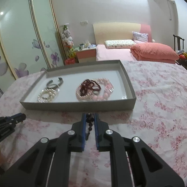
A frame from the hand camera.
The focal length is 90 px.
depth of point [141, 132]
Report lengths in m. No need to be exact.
0.14 metres

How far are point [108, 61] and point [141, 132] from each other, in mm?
267 millimetres

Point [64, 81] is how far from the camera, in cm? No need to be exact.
31 centimetres

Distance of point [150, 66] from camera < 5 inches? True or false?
False

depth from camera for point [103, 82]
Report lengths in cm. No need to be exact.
26 centimetres

